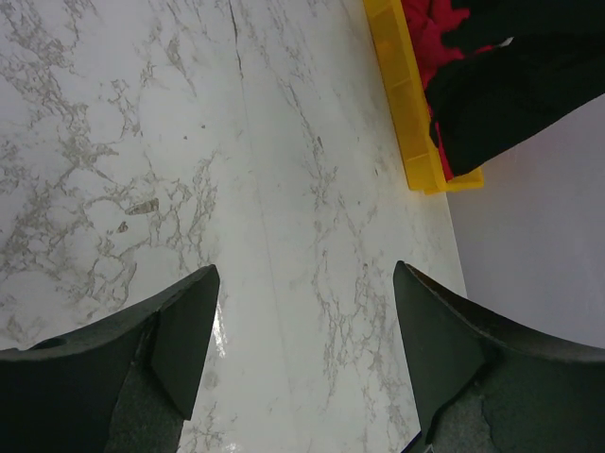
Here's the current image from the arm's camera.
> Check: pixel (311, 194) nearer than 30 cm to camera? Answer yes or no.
No.
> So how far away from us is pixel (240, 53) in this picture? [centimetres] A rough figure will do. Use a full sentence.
The camera sees pixel (240, 53) at a depth of 37 cm.
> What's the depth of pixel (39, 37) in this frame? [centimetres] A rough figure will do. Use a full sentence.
From the lens, pixel (39, 37) is about 23 cm away.
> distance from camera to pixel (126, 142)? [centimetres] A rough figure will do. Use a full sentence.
Pixel (126, 142) appears at a camera distance of 26 cm.
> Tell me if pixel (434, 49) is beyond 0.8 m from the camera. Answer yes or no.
No.
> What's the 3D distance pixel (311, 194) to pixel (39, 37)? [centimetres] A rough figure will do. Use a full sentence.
In the real scene, pixel (311, 194) and pixel (39, 37) are separated by 26 cm, point to point.
